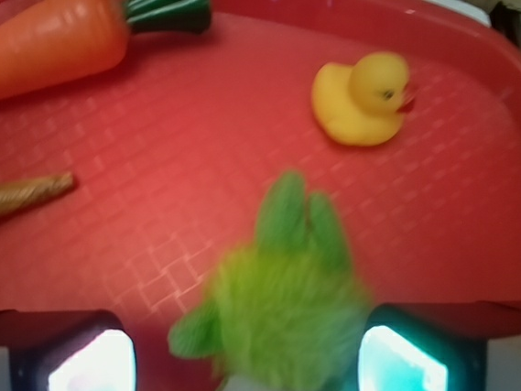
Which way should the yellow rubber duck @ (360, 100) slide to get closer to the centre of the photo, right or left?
left
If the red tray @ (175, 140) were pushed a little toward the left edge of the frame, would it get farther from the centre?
yes
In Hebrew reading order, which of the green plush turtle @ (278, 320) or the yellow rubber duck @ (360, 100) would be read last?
the green plush turtle
